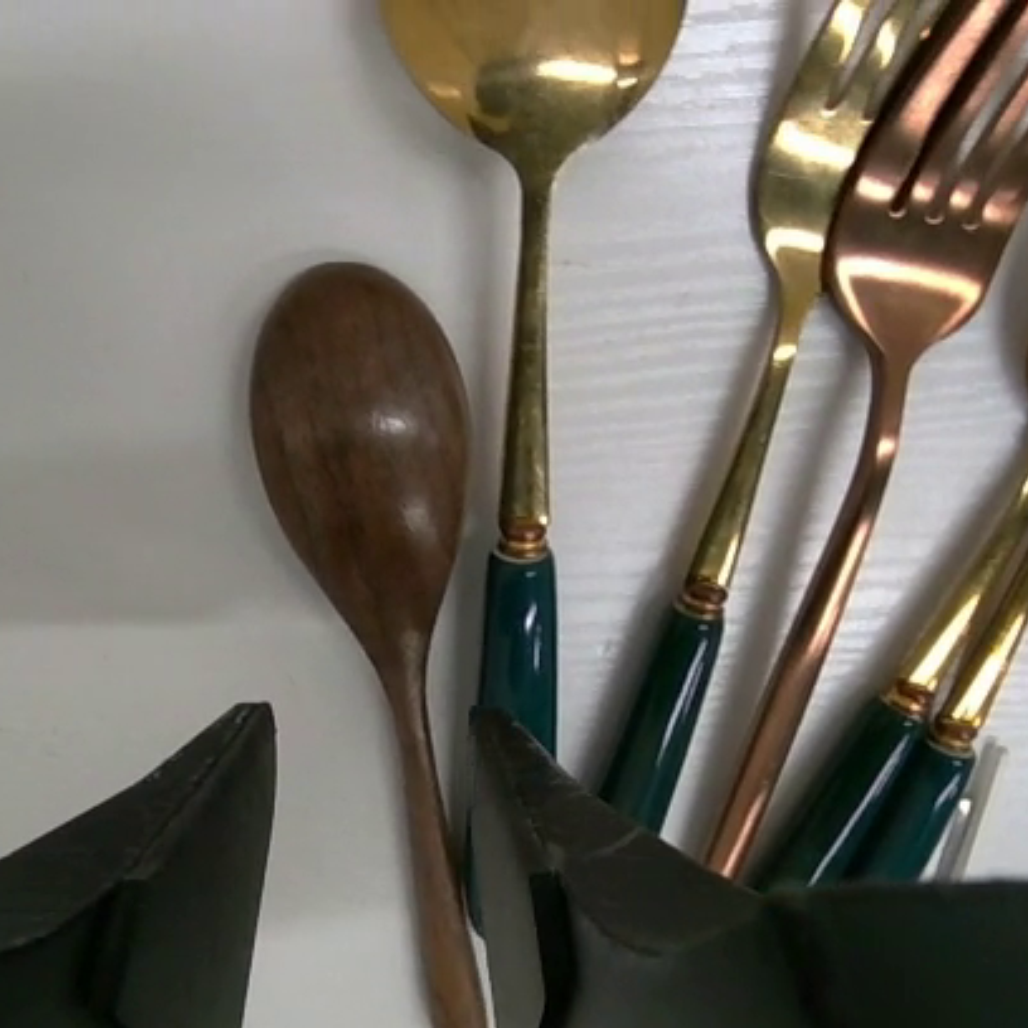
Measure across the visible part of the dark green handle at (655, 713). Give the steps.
True size ~ 1.1 cm
Edges: (633, 706), (695, 727)
Size in pixels = sqrt((695 - 633)**2 + (727 - 706)**2) = 65 px
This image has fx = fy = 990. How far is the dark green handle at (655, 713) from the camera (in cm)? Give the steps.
Depth = focal length * true size / size in pixels = 990 * 1.1 / 65 = 16.8 cm
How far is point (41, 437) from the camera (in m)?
0.151
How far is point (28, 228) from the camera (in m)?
0.138
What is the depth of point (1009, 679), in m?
0.178
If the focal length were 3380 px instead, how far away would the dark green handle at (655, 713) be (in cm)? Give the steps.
Depth = focal length * true size / size in pixels = 3380 * 1.1 / 65 = 57.2 cm
